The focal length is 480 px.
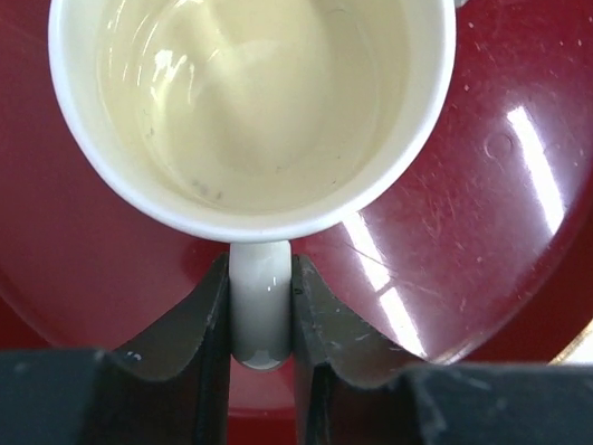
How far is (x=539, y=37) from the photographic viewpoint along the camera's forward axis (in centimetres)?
19.0

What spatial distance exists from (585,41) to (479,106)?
0.155 ft

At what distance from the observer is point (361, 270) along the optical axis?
0.645ft

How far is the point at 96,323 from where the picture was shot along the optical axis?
0.638ft

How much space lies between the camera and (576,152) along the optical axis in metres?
0.195

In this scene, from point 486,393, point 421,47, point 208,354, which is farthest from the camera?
point 421,47

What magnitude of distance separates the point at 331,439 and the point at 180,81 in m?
0.100

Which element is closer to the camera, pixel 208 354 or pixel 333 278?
pixel 208 354

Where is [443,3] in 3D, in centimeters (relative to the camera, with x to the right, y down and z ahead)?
(3.0, -4.5, 10.0)

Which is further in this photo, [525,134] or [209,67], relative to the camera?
[525,134]

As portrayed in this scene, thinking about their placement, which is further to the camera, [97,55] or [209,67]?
[209,67]

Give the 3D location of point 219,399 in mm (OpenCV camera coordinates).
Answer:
(-17, 39, 106)

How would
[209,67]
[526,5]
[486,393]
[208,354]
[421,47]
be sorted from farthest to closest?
[526,5]
[209,67]
[421,47]
[208,354]
[486,393]

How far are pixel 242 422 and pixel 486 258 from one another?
118mm

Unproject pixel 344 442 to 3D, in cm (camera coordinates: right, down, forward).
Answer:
(0.7, 3.2, 7.1)

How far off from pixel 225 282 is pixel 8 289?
0.400ft

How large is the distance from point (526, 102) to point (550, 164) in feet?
0.086

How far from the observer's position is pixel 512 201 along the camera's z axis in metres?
0.196

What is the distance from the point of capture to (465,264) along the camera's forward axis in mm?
198

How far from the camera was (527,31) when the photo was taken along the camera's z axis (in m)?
0.190

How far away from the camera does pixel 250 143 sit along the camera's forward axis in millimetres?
137

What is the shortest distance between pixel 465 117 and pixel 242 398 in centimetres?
14.4

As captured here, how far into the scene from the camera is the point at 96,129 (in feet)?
0.333
